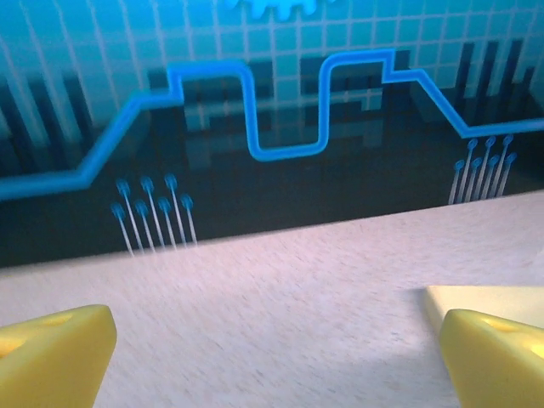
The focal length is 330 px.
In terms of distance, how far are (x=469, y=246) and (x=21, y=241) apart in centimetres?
73.1

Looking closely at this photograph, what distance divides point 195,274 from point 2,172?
1.032ft

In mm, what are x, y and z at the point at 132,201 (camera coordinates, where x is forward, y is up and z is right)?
(531, 3, -225)

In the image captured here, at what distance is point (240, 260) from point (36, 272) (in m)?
0.337

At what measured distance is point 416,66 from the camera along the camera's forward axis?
1.689 ft

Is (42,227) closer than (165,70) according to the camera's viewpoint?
No

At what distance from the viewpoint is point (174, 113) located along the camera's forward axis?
480mm

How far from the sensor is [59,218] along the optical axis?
0.521 m

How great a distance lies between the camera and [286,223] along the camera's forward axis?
0.605m

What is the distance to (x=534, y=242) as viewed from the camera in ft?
1.775

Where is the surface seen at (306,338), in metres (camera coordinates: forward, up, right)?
(0.405, -0.166, 0.042)

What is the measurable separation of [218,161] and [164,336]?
26.4 centimetres

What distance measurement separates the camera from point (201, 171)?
0.529 m

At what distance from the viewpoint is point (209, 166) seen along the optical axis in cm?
52.8

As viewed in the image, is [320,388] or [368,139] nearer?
[320,388]

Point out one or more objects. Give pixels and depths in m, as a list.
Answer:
- blue patterned back wall (255, 127): 0.513 m

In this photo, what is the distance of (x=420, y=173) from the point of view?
0.610 m

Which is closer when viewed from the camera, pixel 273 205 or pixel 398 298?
pixel 398 298
